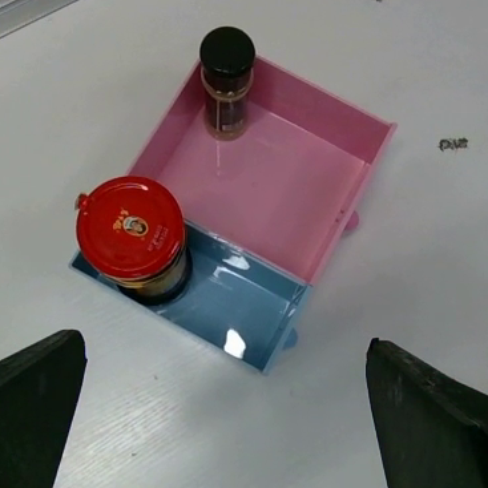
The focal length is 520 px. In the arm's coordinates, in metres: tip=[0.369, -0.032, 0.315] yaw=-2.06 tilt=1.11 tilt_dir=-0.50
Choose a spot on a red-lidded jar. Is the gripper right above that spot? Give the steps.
Red-lidded jar: at (129, 229)
Spot straight below the gripper: (229, 387)
Error right in the picture ≈ -0.060 m
Error up in the picture ≈ 0.088 m
Picture right, in the arm's axes = (cos(yaw), sin(yaw)) = (cos(-2.06), sin(-2.06)) = (-0.470, -0.883)
Picture up, in the arm's axes = (-sin(yaw), cos(yaw)) = (0.883, -0.470)
Move = error right × picture right + error up × picture up = -0.060 × (-0.470, -0.883) + 0.088 × (0.883, -0.470) = (0.106, 0.012) m
New position = tip + move = (0.369, -0.032) + (0.106, 0.012) = (0.475, -0.020) m
Length of the move = √(0.106² + 0.012²) = 0.107 m
Lined up (within 0.02 m)? 0.107 ≥ 0.02, so no
